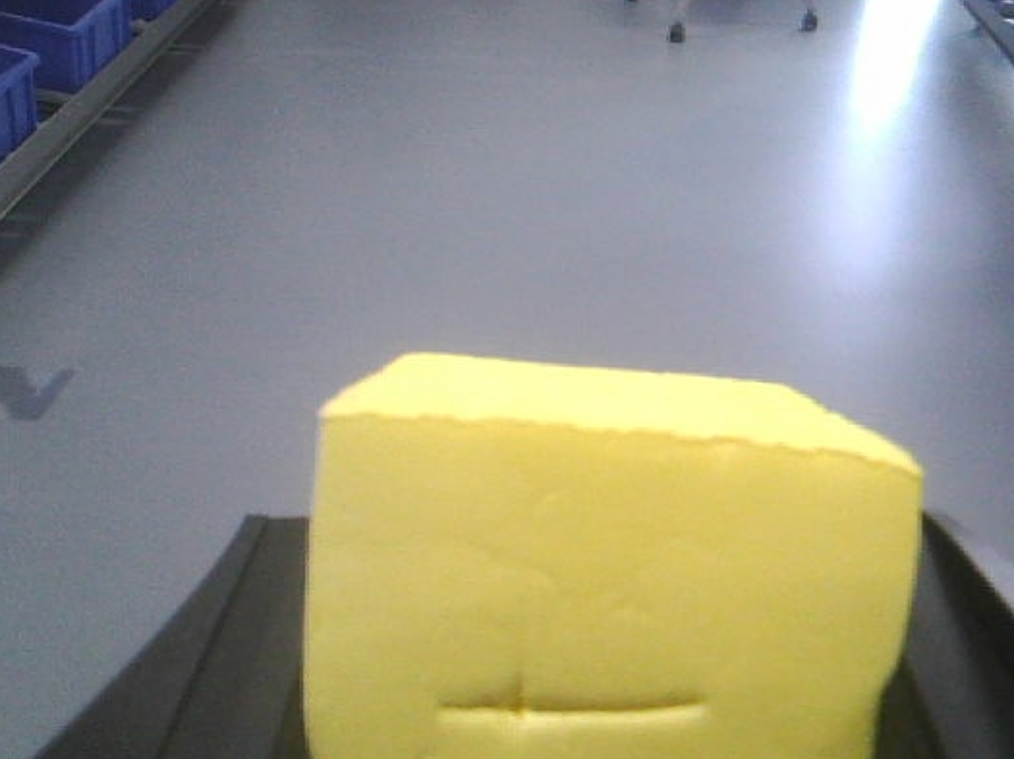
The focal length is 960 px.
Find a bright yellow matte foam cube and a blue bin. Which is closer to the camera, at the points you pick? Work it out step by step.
Bright yellow matte foam cube: pixel (607, 591), depth ~ 8.2 cm
Blue bin: pixel (84, 29), depth ~ 212.1 cm
Compare the depths: 8.2 < 212.1
Closer to the camera: bright yellow matte foam cube
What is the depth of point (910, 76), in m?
3.010
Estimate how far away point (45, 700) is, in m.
1.245
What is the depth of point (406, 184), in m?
2.376
